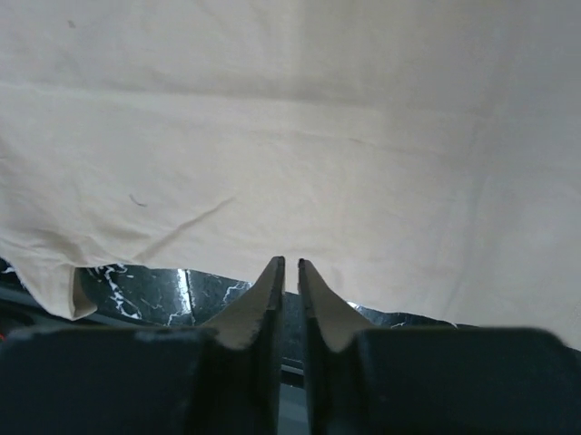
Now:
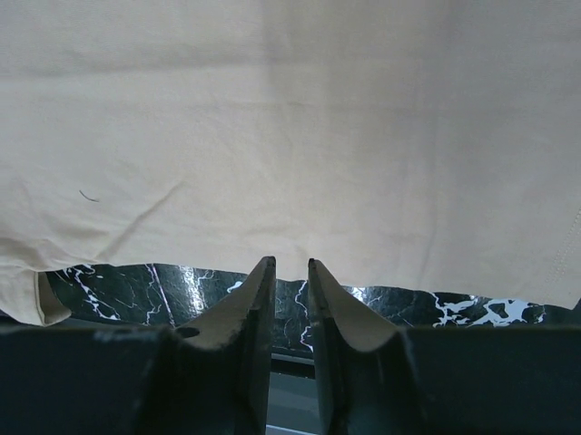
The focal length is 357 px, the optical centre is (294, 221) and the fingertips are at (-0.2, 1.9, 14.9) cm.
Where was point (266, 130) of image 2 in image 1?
[323, 160]
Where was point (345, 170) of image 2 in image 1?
[392, 205]
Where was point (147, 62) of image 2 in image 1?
[223, 88]
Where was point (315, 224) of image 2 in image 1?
[354, 250]
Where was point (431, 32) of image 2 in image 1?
[494, 94]
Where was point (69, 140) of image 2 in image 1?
[130, 149]
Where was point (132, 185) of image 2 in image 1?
[182, 195]
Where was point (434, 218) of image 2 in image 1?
[468, 257]
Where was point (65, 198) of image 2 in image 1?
[114, 201]
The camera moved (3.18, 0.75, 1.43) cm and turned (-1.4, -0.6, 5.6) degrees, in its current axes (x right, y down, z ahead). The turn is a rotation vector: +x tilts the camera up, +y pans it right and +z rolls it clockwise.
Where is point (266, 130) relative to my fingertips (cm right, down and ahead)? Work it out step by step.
Match in image 1: (323, 160)
Lens distortion: small
Corrected for the turn = (323, 160) rotated by (1.4, 0.6, -5.6) degrees = (320, 148)
Shift in x = 320 - 266 = 54 px
Pixels from centre = 320 - 294 = 26 px
Depth = (focal length * move right - pixels from centre * move ahead) / shift = (357 * 3.18 - 26 * 1.43) / 54 = (1135.26 - 37.18) / 54 = 1098.08 / 54 = 20.3 cm
Right of the camera = (x - centre x) * depth / focal length = (266 - 294) * 20.3 / 357 = -1.6 cm
Down from the camera = (y - centre y) * depth / focal length = (130 - 221) * 20.3 / 357 = -5.2 cm
From the fingertips = (right, down, depth) - fingertips = (-1.6, -5.2, 20.3) - (-0.2, 1.9, 14.9) = (-1.4, -7.1, 5.4) cm
Between the fingers? no
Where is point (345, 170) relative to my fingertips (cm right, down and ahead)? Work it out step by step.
Match in image 1: (392, 205)
Lens distortion: small
Corrected for the turn = (392, 205) rotated by (1.4, 0.6, -5.6) degrees = (394, 186)
Shift in x = 394 - 345 = 49 px
Pixels from centre = 394 - 294 = 100 px
Depth = (focal length * move right - pixels from centre * move ahead) / shift = (357 * 3.18 - 100 * 1.43) / 49 = (1135.26 - 143) / 49 = 992.26 / 49 = 20.3 cm
Right of the camera = (x - centre x) * depth / focal length = (345 - 294) * 20.3 / 357 = 2.9 cm
Down from the camera = (y - centre y) * depth / focal length = (170 - 221) * 20.3 / 357 = -2.9 cm
From the fingertips = (right, down, depth) - fingertips = (2.9, -2.9, 20.3) - (-0.2, 1.9, 14.9) = (3.1, -4.8, 5.4) cm
Between the fingers? no
